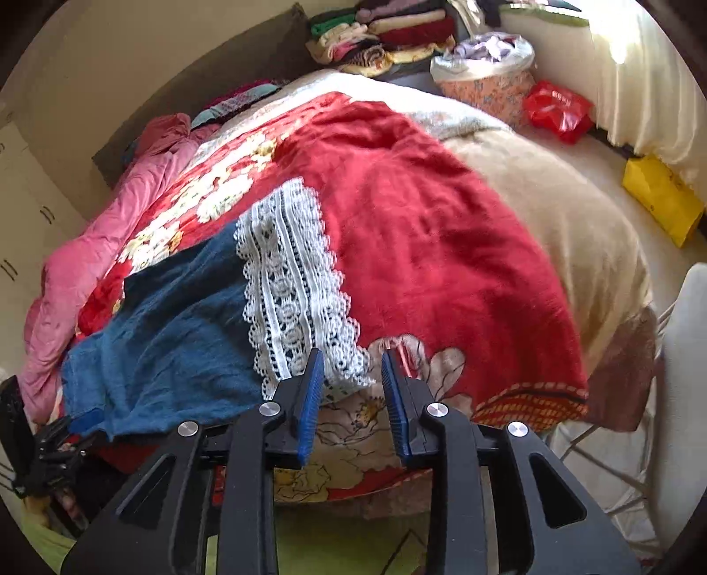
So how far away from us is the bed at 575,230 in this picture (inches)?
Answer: 6.0
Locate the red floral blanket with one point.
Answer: 420,221
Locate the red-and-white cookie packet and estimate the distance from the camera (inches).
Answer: Not in this picture.
